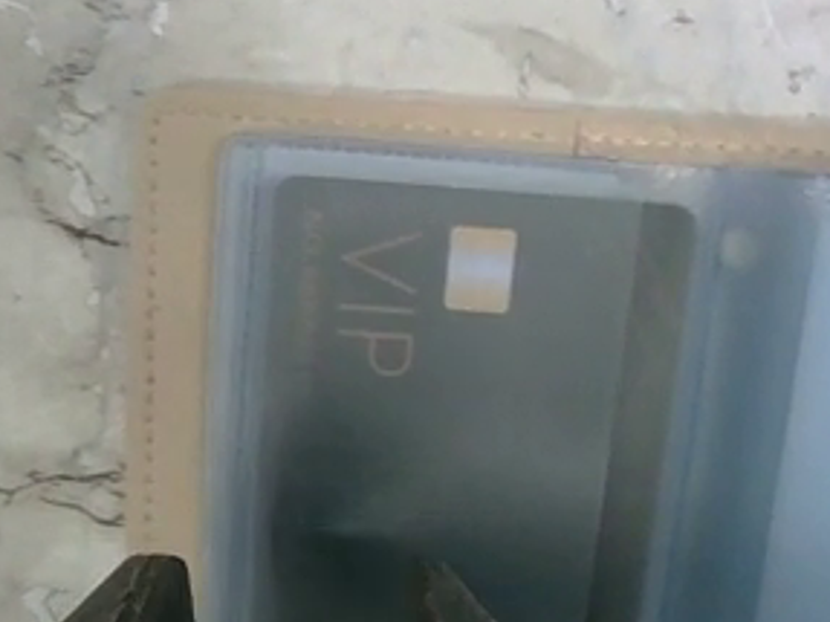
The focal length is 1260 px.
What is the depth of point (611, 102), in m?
0.163
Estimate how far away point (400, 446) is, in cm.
17.7
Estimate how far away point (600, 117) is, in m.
0.164
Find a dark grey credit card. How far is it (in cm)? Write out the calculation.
Position in the image: (478, 308)
Opposite edges: (261, 466), (649, 505)
Size in pixels = √((649 − 261)² + (505 − 466)²) = 390 px
Real size ≈ 5.5 cm
Depth = focal length × real size ÷ size in pixels = 1260 × 5.5 ÷ 390 = 17.8 cm
